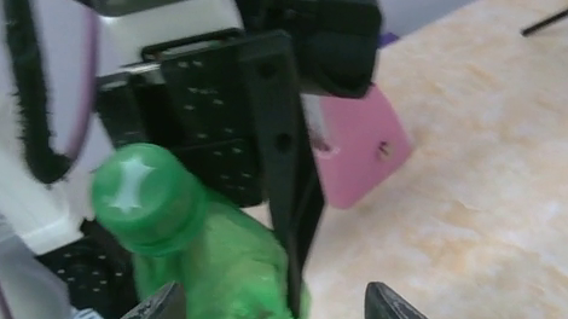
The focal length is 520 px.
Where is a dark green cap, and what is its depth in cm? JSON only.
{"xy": [149, 202], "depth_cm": 15.1}
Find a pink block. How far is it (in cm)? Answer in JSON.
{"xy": [366, 151], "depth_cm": 53.2}
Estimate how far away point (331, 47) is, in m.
0.316
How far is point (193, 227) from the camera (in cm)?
16.5
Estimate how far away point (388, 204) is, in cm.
53.4
